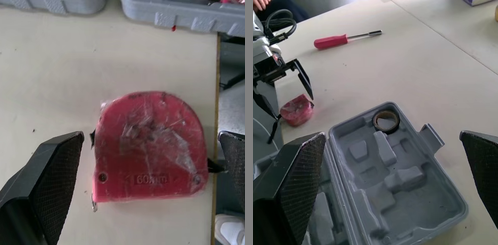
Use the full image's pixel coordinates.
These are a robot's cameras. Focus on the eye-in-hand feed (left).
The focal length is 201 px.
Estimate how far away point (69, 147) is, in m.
0.09
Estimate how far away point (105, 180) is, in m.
0.09
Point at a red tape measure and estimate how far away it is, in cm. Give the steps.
Position in the image: (148, 145)
Opposite edges: (94, 154), (204, 137)
Apparent size = sqrt((204 - 94)^2 + (154 - 137)^2) = 111 px
True size: about 5.4 cm
Distance from the camera = focal length * true size / apparent size = 201 * 5.4 / 111 = 9.8 cm
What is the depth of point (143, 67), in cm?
13.5
